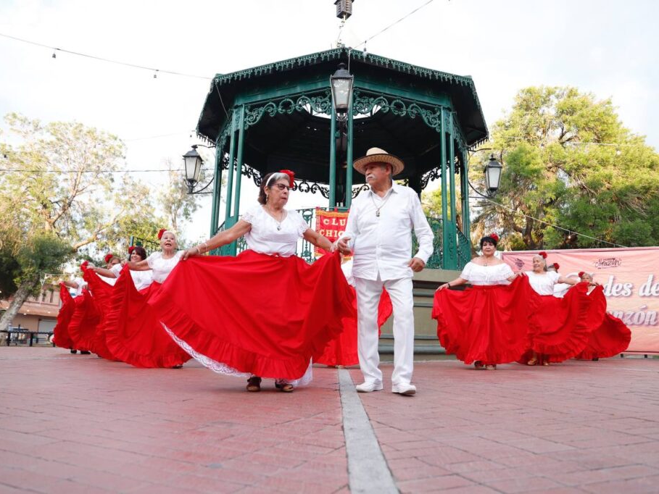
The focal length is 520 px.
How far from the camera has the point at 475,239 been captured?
91.5ft

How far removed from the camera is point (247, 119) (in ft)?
38.4

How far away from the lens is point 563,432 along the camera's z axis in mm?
2749

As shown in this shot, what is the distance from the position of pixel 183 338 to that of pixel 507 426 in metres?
2.62

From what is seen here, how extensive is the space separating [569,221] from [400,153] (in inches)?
472

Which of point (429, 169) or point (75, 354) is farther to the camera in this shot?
point (429, 169)

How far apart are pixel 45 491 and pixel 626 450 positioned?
240cm

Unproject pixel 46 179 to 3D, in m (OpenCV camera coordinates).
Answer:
(-14.43, -3.41, 26.15)

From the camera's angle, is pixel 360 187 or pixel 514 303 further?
pixel 360 187

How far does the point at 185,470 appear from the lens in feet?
6.55

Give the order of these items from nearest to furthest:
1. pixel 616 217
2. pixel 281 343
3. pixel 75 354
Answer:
pixel 281 343 < pixel 75 354 < pixel 616 217

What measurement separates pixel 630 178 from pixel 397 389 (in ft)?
79.2

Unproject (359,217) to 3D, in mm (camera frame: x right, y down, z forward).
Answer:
(284, -274, 4836)

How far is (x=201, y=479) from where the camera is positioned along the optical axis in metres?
1.89

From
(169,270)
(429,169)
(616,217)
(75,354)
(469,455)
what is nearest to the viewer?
(469,455)

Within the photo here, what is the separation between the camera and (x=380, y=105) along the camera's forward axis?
11047 mm

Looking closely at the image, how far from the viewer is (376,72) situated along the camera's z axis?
11.2m

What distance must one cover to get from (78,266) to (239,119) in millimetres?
19063

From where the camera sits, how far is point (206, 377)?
19.4 feet

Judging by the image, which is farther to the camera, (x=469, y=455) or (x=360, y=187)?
(x=360, y=187)

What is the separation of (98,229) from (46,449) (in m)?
28.0

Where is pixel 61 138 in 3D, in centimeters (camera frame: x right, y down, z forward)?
(-1457, -590, 2799)

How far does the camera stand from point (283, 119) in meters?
13.5
